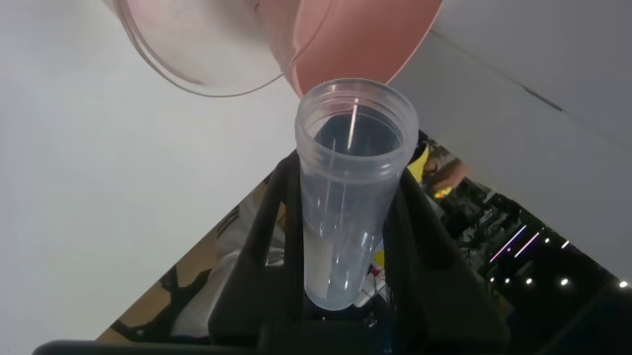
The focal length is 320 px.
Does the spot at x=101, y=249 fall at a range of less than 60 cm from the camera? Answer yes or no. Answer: yes
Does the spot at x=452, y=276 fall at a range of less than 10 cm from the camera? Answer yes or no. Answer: yes
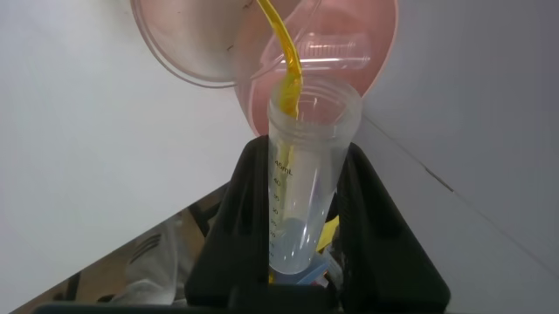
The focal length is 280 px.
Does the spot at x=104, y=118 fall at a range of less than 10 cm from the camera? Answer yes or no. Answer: no
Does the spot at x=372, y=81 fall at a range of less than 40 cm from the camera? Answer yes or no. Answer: yes
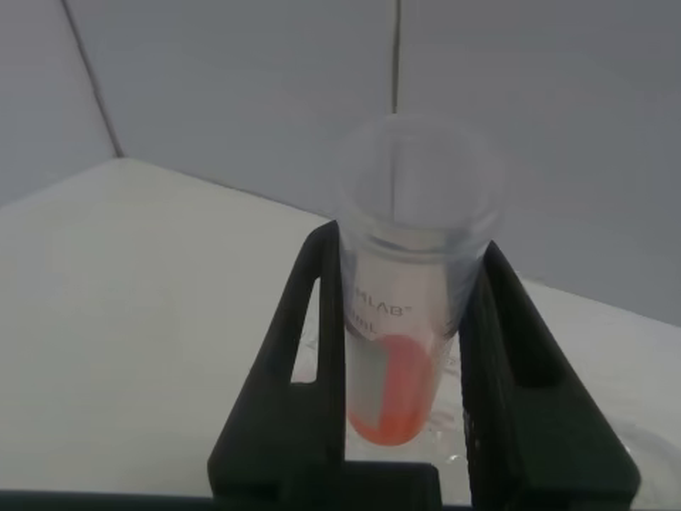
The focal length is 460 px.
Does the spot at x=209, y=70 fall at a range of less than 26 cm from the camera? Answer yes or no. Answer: no
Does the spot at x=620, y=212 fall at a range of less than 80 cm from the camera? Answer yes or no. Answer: yes
